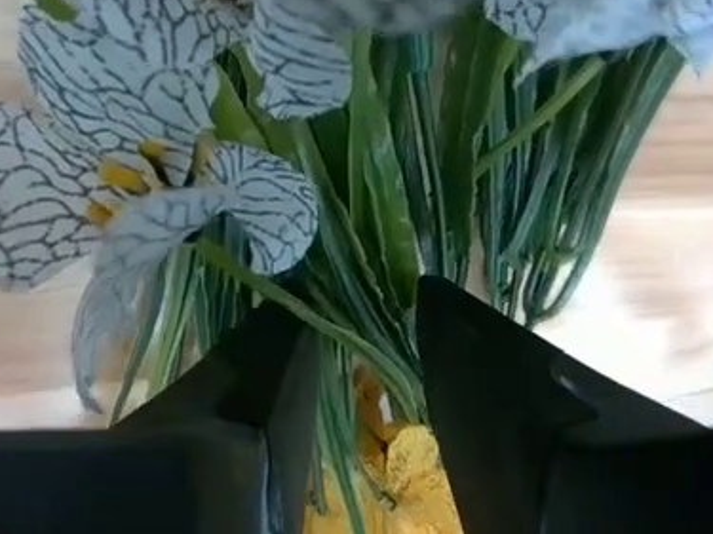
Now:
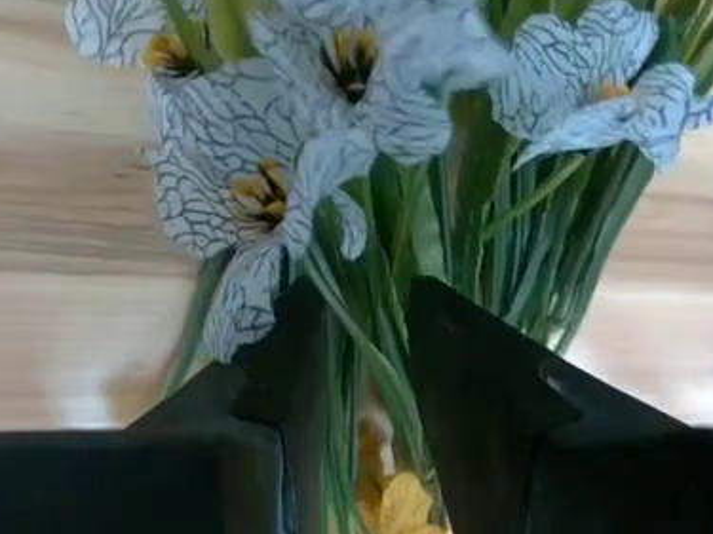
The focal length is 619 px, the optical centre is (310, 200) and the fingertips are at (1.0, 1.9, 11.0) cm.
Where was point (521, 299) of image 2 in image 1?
[522, 225]
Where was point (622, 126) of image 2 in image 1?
[660, 13]
